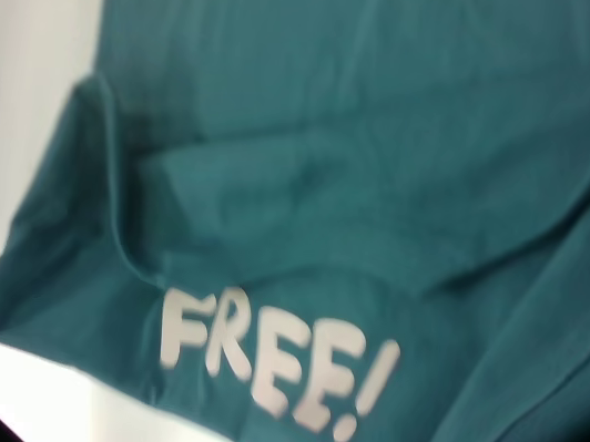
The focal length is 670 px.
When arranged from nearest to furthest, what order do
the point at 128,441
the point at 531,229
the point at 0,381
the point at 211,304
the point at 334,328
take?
1. the point at 531,229
2. the point at 334,328
3. the point at 211,304
4. the point at 128,441
5. the point at 0,381

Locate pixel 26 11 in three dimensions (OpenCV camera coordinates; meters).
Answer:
(-0.270, -0.211, 0.681)

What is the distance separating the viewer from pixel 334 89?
14.44 inches

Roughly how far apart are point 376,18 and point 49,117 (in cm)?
37.7

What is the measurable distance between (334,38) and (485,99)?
0.346 feet

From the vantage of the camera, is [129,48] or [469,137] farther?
[129,48]

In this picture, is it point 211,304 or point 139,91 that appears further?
point 139,91

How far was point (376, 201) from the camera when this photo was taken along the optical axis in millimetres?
338

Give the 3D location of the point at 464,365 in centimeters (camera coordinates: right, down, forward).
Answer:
(7.3, 6.2, 29.2)

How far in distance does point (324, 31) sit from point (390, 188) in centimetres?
10.5

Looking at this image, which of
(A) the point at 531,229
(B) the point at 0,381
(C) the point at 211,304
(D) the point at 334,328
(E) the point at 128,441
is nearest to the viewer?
(A) the point at 531,229

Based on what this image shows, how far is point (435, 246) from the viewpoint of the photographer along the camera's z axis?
0.31m

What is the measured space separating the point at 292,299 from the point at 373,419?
8.1 centimetres

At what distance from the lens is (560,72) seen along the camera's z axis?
0.905 ft

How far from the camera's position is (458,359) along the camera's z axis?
0.29 meters

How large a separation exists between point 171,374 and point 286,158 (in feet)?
0.54

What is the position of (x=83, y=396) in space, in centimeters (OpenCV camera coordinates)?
(-16.4, 13.7, 52.3)

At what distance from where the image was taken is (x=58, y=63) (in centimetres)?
61.5

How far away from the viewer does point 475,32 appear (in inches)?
12.05

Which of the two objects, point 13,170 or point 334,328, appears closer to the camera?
point 334,328

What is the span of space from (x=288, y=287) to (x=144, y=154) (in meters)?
0.18

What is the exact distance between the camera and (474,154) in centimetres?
29.7

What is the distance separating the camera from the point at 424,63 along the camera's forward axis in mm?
325
